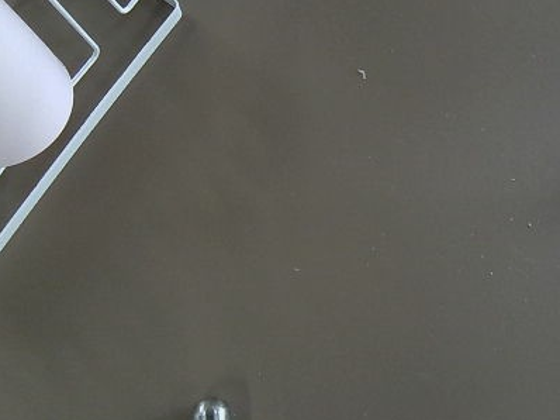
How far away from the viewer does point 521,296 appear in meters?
0.42

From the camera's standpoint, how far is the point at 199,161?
429 millimetres

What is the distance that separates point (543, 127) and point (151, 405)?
12.23 inches

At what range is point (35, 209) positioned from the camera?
42.5 centimetres

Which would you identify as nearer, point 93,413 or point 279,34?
point 93,413

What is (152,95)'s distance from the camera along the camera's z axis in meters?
0.43

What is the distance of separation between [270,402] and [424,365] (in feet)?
0.32

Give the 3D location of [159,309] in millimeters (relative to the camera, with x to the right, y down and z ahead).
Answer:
(-75, 62, 418)

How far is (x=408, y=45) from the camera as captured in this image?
43.8 cm

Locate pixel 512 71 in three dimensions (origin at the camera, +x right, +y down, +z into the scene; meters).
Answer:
(0.159, -0.094, 0.435)

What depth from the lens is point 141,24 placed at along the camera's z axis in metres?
0.44

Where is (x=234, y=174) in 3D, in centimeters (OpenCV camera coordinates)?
(-3.0, -2.3, 42.8)

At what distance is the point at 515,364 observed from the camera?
1.355ft

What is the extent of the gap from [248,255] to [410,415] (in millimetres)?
142

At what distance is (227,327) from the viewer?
0.42 metres

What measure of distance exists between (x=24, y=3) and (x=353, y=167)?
24.4 centimetres

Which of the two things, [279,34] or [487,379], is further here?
[279,34]

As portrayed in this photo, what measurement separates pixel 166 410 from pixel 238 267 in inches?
3.82

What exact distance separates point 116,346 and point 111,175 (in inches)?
4.22

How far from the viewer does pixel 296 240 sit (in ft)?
1.39

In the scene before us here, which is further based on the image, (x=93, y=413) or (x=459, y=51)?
(x=459, y=51)
